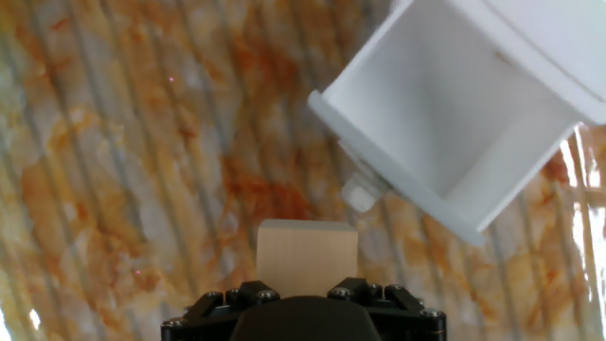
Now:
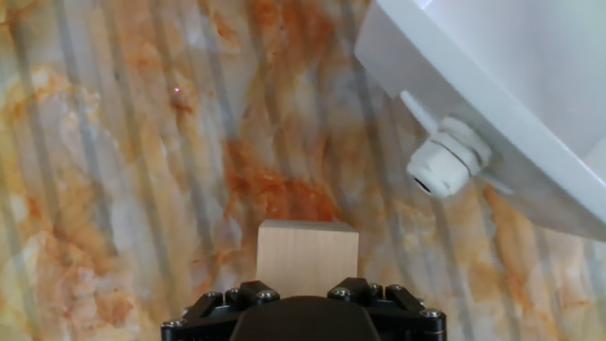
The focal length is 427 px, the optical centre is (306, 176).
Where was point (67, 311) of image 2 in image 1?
[112, 282]
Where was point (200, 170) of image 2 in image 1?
[203, 179]
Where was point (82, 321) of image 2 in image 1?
[124, 289]
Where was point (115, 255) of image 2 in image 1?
[145, 242]
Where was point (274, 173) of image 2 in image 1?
[259, 179]
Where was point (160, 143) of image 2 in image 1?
[173, 160]
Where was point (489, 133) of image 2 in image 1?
[382, 178]
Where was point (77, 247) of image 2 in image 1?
[116, 238]
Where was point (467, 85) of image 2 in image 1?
[365, 154]
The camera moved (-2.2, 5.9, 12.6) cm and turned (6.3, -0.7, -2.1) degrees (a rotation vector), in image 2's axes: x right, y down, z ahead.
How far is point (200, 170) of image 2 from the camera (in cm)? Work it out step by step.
Match in image 1: (203, 179)
Lens distortion: small
Without the rotation = (203, 179) rotated by (-6.3, 0.7, 2.1) degrees = (207, 222)
Shift in y = 222 - 170 = 52 px
Pixels from centre = 222 - 176 = 46 px
Depth = (focal length × move down - pixels from centre × move ahead) / shift = (427 × 5.9 - 46 × 12.6) / 52 = (2519.3 - 579.6) / 52 = 1939.7 / 52 = 37.3 cm
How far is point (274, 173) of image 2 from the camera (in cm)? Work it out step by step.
Match in image 1: (259, 179)
Lens distortion: small
Without the rotation = (259, 179) rotated by (-6.3, 0.7, 2.1) degrees = (263, 224)
Shift in y = 224 - 173 = 51 px
Pixels from centre = 224 - 176 = 48 px
Depth = (focal length × move down - pixels from centre × move ahead) / shift = (427 × 5.9 - 48 × 12.6) / 51 = (2519.3 - 604.8) / 51 = 1914.5 / 51 = 37.5 cm
